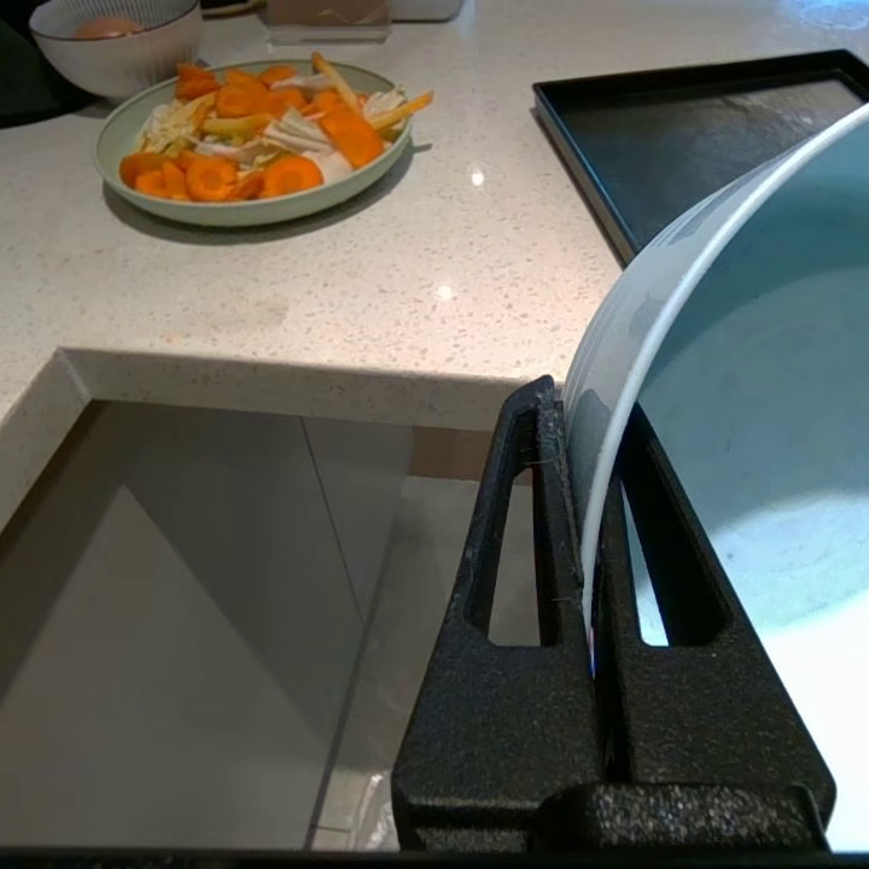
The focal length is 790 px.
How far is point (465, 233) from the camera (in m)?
0.456
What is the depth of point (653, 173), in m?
0.491
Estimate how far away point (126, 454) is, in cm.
48.7
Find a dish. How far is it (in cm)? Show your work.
Location: (155, 124)
Edge pixels: (95, 158), (408, 128)
Size in pixels = √((408 - 95)² + (158 - 128)²) = 314 px
True size ≈ 18.9 cm
Depth = focal length · true size / size in pixels = 790 · 18.9 / 314 = 47.6 cm
